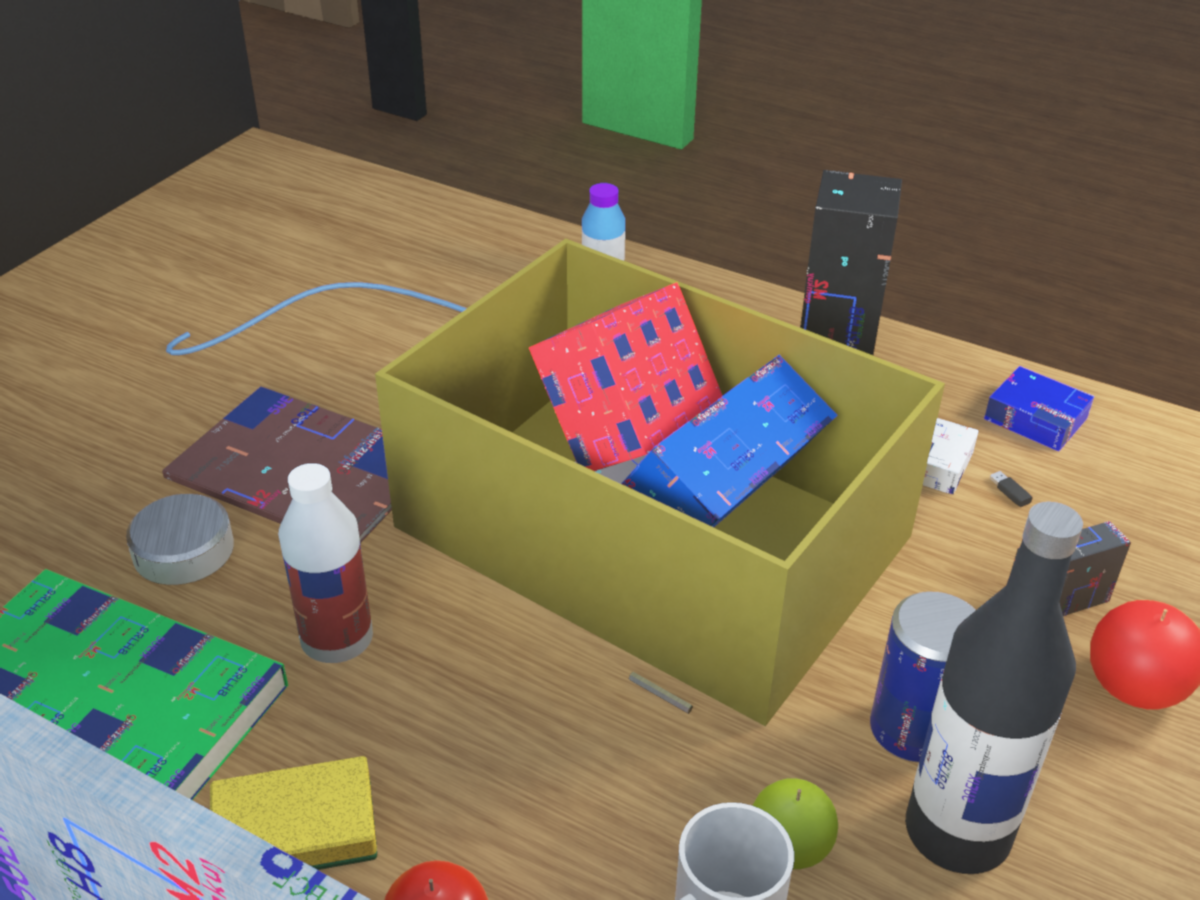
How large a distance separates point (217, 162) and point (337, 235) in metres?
0.25

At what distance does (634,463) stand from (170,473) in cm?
43.5

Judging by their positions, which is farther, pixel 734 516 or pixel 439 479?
pixel 734 516

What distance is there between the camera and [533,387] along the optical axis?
4.215ft

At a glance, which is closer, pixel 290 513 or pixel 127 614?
pixel 290 513

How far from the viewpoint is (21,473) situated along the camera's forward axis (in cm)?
123.6

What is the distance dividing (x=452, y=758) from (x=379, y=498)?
292mm

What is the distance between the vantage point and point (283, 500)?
119.7 centimetres

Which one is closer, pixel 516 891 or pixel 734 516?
pixel 516 891

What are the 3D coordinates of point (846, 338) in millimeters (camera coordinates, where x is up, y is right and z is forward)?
(109, 241, 1303)

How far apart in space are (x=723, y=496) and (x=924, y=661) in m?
0.19

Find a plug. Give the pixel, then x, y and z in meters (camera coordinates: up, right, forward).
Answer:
[1011,489], at (-0.036, 0.377, 1.218)

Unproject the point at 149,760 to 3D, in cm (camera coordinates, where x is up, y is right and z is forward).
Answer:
(-22.3, -32.4, 95.8)

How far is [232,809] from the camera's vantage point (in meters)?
0.93

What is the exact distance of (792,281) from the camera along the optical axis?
3.04m

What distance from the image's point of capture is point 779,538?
117.5 centimetres

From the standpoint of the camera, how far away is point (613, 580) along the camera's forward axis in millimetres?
1035

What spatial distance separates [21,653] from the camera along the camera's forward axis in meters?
1.03
